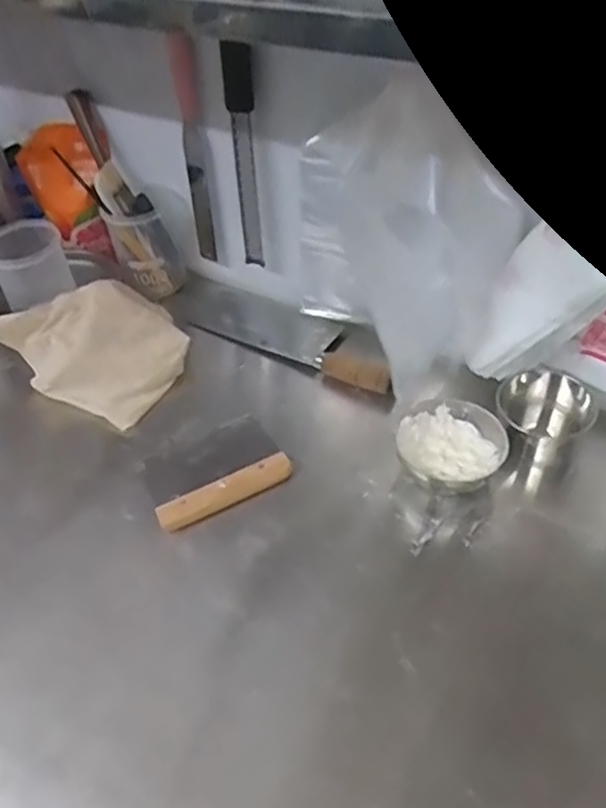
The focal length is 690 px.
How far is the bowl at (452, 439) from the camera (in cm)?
72.3
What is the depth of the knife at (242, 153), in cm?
81.9
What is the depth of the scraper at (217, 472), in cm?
75.7
